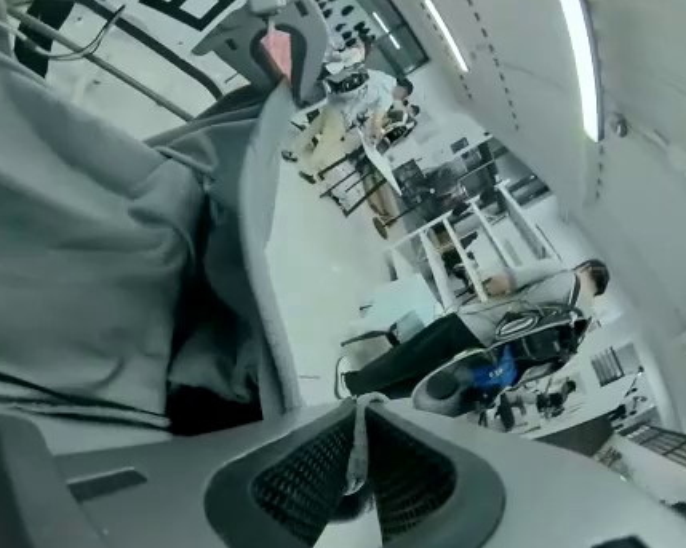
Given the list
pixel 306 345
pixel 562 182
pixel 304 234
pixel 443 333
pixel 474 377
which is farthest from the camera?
pixel 562 182

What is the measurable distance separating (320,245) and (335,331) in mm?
846

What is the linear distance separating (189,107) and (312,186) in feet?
4.824

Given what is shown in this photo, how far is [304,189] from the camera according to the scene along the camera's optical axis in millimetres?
2514

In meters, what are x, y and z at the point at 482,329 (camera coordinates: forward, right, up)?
(0.997, 0.649, -0.260)

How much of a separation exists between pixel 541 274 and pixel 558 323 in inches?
10.11

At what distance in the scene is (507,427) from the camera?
2.192m

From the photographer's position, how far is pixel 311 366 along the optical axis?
144.6 centimetres

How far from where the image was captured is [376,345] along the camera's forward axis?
2.157m

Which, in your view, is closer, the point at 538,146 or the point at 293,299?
the point at 293,299

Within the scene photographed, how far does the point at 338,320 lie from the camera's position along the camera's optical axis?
190.1 cm

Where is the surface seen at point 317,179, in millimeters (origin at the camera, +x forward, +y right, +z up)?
(2879, -324, 1163)

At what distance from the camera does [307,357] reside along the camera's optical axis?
1.466 metres

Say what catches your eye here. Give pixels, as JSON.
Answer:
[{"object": "garment", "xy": [61, 234]}]

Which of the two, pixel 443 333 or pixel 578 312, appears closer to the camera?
pixel 578 312

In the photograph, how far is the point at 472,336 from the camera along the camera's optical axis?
1027mm

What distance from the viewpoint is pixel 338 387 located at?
1.522 meters

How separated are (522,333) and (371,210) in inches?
141.00
